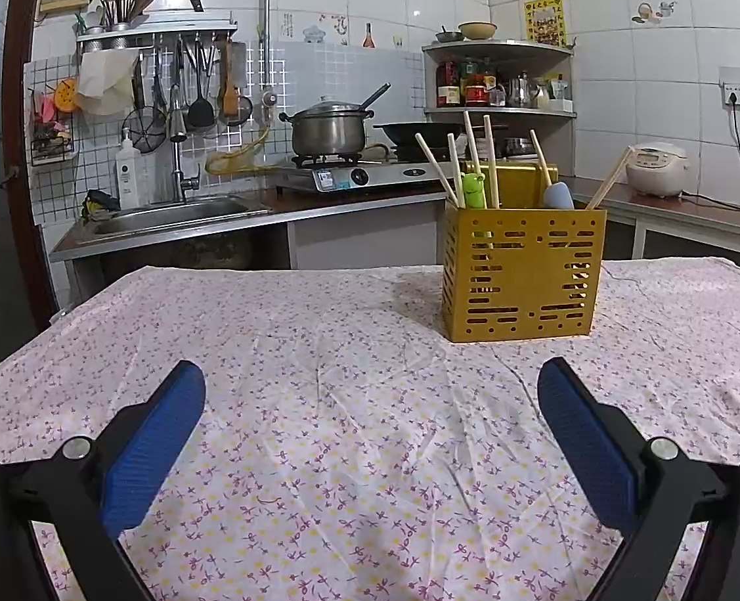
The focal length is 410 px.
### Need the camera-distance difference: the point at (31, 380) minus the point at (420, 515). (in millimeters)
74 millimeters

### Need the camera-distance difference: the point at (127, 209) minus the point at (329, 376). (in millimeters)
838 millimeters

### Need the camera-distance difference: the point at (291, 16) minus the point at (417, 565). (in millimeters)
1127 millimeters

### Compute the norm of the vector from the point at (420, 515) to the point at (31, 380). (in millimeters)
349 millimeters

### If I'm looking through this camera, how far away is the point at (342, 10) (millimeters)?
1398 millimeters

